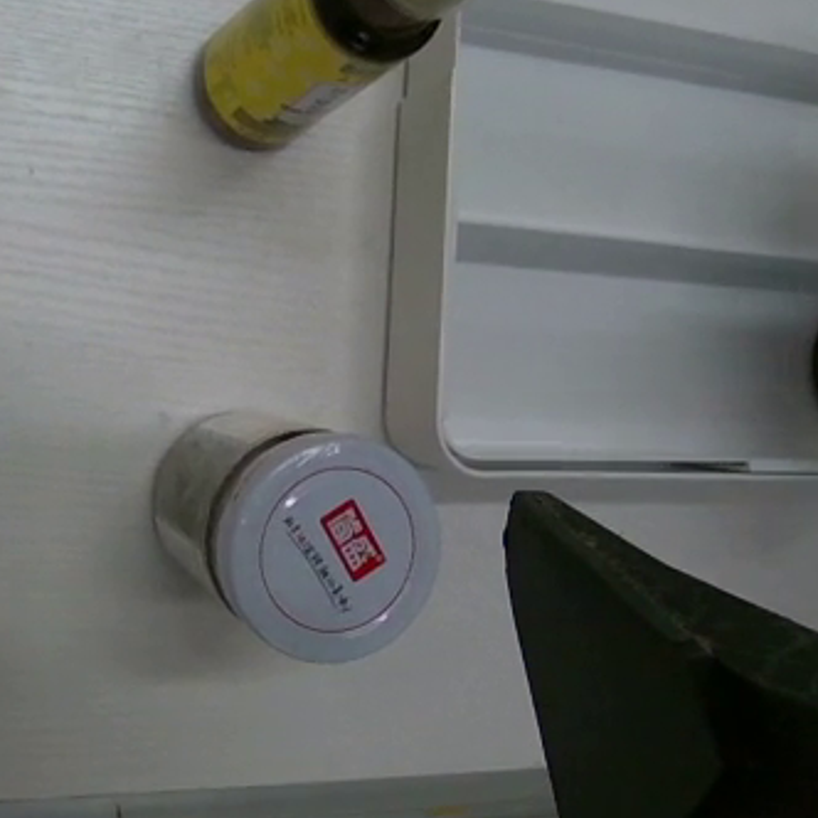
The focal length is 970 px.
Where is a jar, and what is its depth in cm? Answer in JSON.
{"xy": [304, 526], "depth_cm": 25.0}
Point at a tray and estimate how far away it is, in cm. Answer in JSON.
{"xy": [725, 114], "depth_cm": 39.8}
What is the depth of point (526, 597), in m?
0.137
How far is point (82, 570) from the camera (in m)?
0.328
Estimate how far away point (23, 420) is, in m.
0.318
